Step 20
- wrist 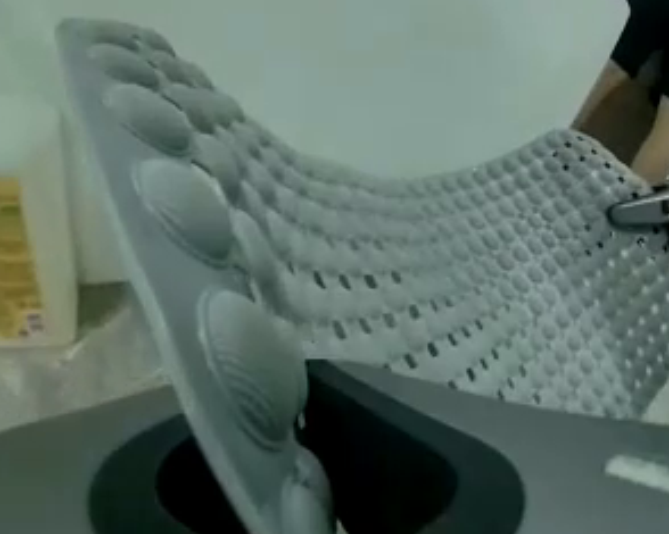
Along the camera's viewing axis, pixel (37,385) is 23.4 centimeters out.
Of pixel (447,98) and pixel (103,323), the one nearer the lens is pixel (103,323).
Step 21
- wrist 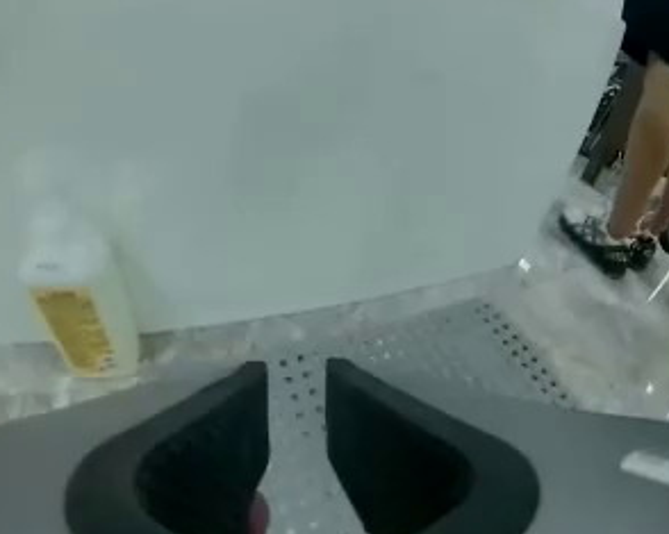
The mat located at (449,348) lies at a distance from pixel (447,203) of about 24.4 centimeters.
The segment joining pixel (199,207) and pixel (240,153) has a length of 8.6 centimeters.
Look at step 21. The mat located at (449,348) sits 58.2 centimeters from the camera.
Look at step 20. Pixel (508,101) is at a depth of 44.7 centimeters.
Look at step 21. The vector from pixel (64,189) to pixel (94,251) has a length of 7.8 centimeters.
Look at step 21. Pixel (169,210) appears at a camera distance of 37.7 centimeters.
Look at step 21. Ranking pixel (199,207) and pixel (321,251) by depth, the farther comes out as pixel (321,251).
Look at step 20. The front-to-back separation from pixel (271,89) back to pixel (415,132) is 12.6 centimeters.
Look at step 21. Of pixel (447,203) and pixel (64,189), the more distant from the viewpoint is pixel (447,203).
